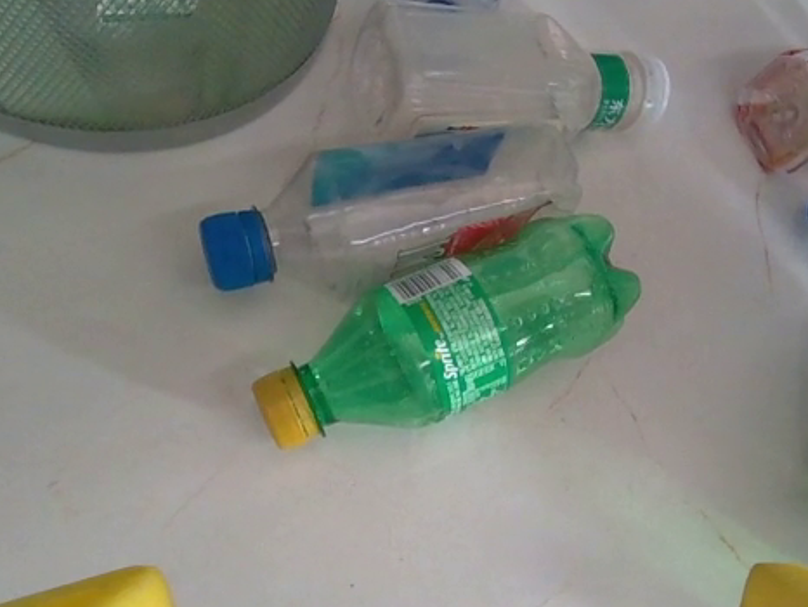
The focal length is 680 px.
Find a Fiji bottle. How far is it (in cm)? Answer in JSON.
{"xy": [364, 214], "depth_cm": 26.5}
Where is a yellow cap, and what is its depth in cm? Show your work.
Position in the image: (280, 396)
Opposite edges: (271, 375), (302, 445)
Apparent size = sqrt((302 - 271)^2 + (445 - 375)^2) = 77 px
True size ≈ 2.9 cm
Distance from the camera = focal length * true size / apparent size = 680 * 2.9 / 77 = 25.6 cm
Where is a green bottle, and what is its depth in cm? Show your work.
Position in the image: (430, 344)
Opposite edges: (266, 419), (607, 263)
Apparent size = sqrt((607 - 266)^2 + (419 - 263)^2) = 375 px
True size ≈ 14.9 cm
Distance from the camera = focal length * true size / apparent size = 680 * 14.9 / 375 = 27.0 cm
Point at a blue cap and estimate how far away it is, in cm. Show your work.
Position in the image: (233, 236)
Opposite edges: (228, 213), (247, 287)
Apparent size = sqrt((247 - 228)^2 + (287 - 213)^2) = 76 px
True size ≈ 2.9 cm
Distance from the camera = focal length * true size / apparent size = 680 * 2.9 / 76 = 25.9 cm
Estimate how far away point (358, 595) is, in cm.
27.0
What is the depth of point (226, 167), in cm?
31.0
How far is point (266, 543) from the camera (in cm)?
26.7
